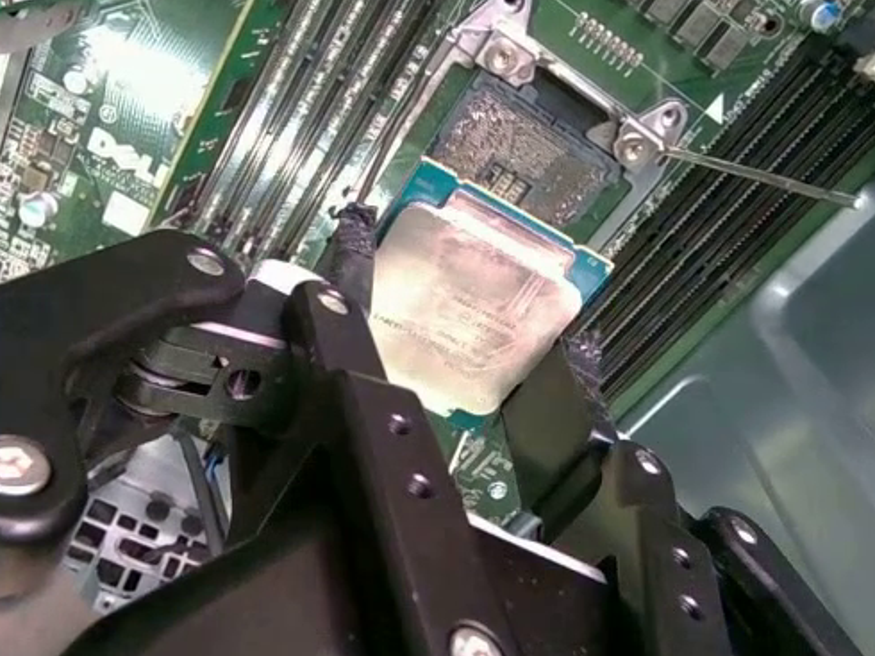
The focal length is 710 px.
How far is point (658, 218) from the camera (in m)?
0.22
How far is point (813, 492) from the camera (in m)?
0.18
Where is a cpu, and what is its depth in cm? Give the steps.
Pixel: (483, 290)
Edges: (375, 251), (545, 349)
Apparent span = √((545 − 375)² + (349 − 251)²) = 196 px
Physical span ≈ 4.1 cm
Depth = focal length × physical span / apparent span = 710 × 4.1 / 196 = 14.9 cm
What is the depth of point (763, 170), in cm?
19.9
